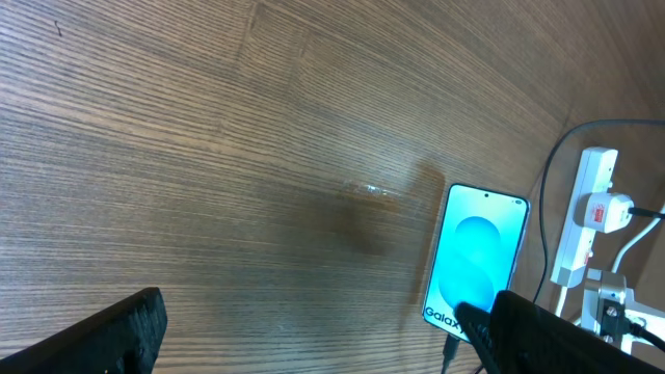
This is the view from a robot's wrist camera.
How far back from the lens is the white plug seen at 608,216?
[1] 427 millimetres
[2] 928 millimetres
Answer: [1]
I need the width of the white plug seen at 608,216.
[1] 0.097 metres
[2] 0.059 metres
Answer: [2]
